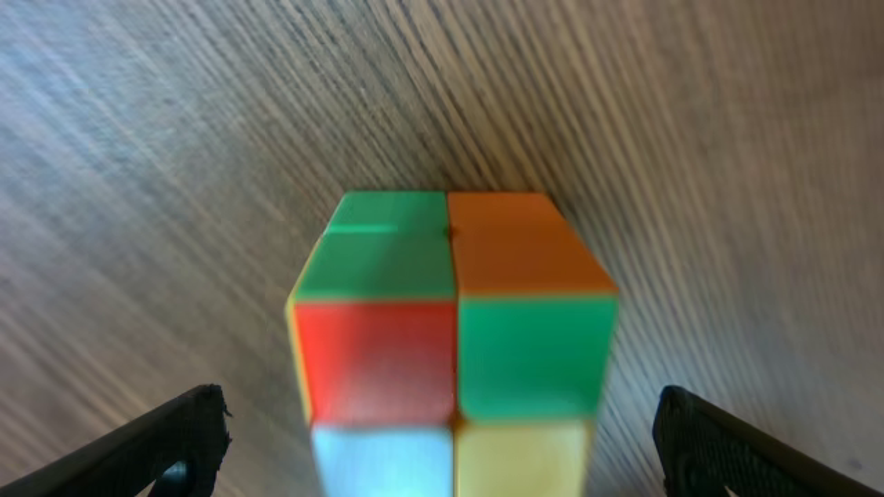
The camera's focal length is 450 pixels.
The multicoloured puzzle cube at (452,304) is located 3.9 centimeters from the end effector's fingertips.
